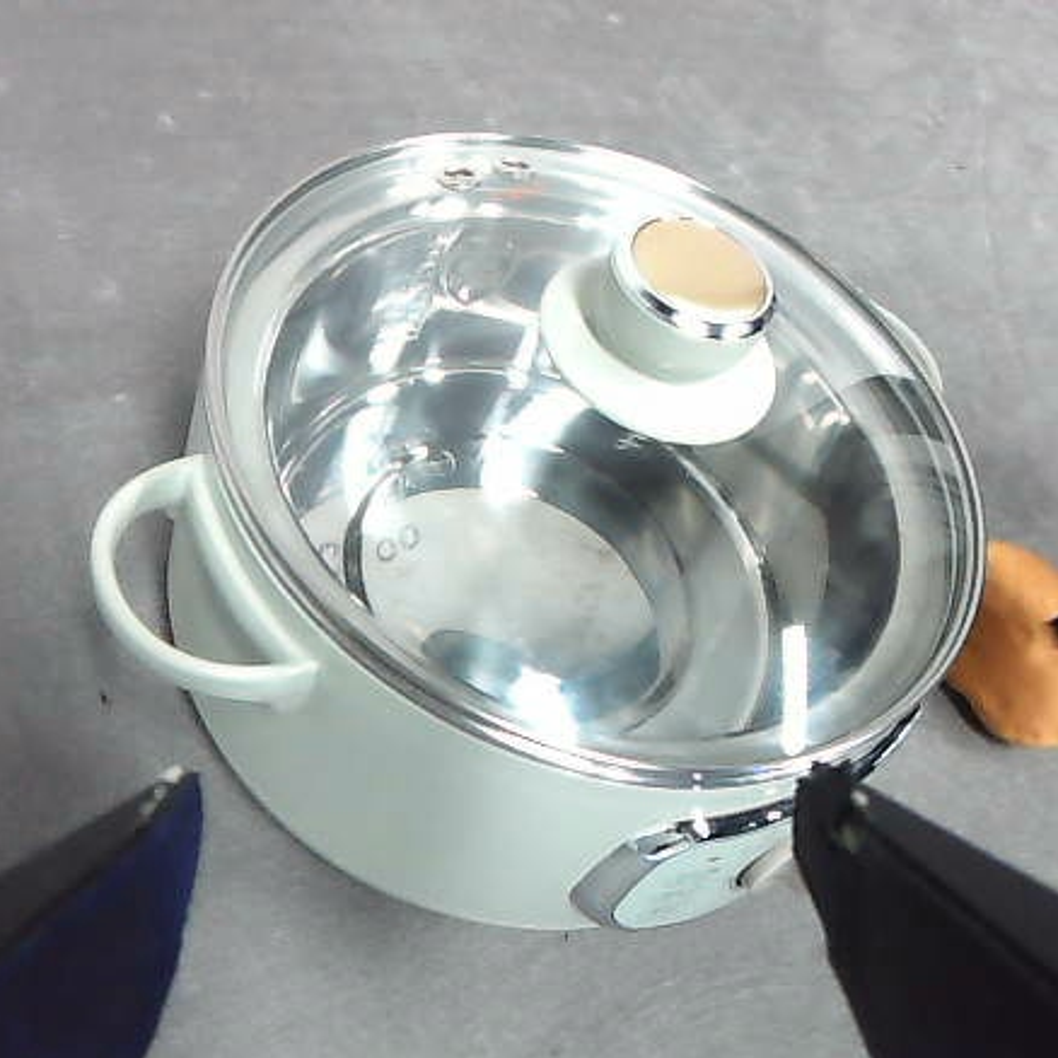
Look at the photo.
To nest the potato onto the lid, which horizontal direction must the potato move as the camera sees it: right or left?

Left.

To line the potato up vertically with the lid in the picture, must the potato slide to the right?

No.

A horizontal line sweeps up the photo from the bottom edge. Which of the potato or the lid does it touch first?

The potato.

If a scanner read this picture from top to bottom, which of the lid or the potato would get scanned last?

The potato.

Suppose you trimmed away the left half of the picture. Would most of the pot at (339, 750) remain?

No.

